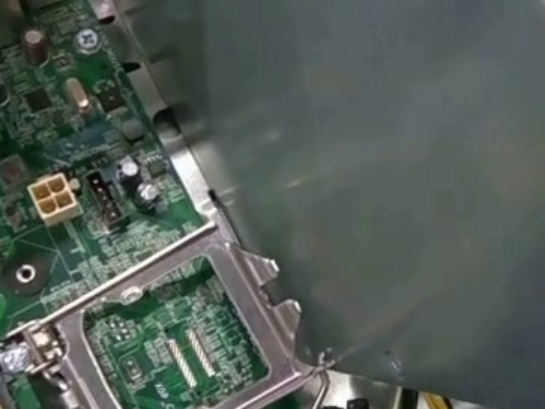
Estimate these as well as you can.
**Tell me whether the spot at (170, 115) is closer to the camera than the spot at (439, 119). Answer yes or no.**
No.

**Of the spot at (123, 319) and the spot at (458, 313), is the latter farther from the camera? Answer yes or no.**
No.

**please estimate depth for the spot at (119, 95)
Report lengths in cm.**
18.1

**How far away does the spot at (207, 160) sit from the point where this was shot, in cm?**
17.7

